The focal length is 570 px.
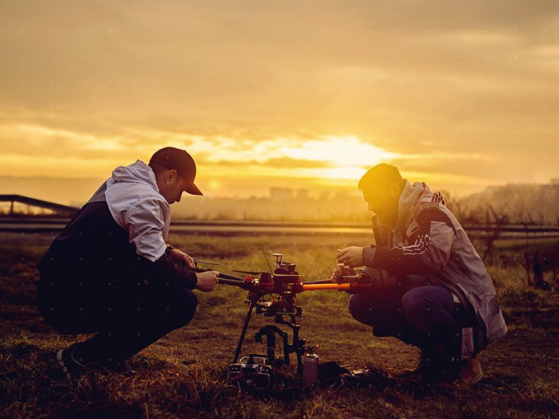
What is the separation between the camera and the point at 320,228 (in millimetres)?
20978

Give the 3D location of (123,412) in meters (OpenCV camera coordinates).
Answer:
(-1.10, 1.43, 4.00)

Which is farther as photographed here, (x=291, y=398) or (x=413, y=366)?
(x=413, y=366)

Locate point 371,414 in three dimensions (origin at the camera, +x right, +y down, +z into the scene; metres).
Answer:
(0.68, 1.51, 4.15)

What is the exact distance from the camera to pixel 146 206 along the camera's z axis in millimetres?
4122

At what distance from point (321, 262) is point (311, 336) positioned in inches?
187

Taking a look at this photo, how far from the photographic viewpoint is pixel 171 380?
4.55 metres

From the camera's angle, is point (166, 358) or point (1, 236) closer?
point (166, 358)

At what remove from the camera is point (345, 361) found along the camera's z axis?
5.85 meters

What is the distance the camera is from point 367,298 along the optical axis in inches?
212

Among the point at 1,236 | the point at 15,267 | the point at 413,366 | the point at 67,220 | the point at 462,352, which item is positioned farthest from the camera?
the point at 67,220

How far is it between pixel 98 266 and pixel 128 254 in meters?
0.24

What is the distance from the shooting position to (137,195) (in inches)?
165

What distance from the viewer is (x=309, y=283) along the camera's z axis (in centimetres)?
470

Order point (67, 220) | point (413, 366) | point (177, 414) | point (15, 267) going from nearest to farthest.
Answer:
point (177, 414) < point (413, 366) < point (15, 267) < point (67, 220)

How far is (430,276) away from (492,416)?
1.24 metres

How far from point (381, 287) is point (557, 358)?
2738mm

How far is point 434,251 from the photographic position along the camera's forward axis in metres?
4.63

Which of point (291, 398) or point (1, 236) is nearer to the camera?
point (291, 398)

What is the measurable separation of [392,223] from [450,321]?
994 millimetres

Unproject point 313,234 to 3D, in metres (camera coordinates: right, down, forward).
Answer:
(1.10, 0.80, 18.03)

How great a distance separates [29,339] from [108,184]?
121 inches

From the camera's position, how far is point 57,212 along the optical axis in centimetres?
2312
